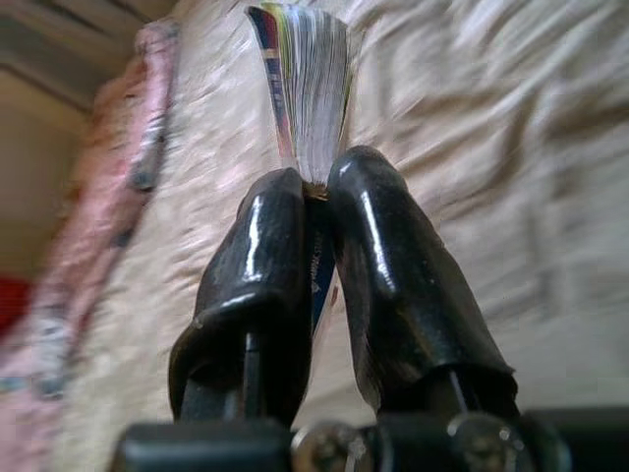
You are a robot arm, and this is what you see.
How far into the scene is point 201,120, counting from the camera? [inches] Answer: 32.1 in
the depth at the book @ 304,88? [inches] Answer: 4.3 in
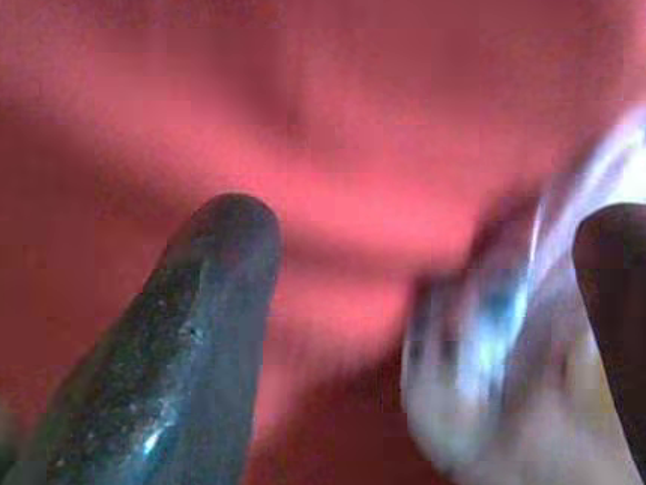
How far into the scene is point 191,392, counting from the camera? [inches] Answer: 2.5 in
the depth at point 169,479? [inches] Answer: 2.4 in
